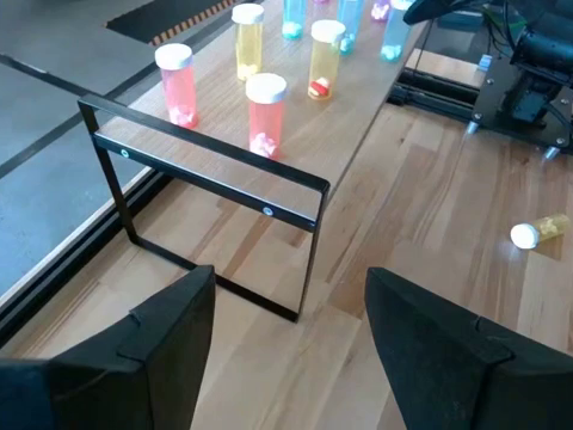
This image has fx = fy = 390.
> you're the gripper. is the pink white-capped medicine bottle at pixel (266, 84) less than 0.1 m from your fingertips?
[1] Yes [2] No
[2] No
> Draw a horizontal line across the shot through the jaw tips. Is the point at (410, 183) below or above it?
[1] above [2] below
[1] above
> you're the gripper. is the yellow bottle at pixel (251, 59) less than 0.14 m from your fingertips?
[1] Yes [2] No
[2] No
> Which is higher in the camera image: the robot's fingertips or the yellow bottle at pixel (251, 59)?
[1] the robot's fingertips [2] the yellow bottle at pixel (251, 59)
[2] the yellow bottle at pixel (251, 59)
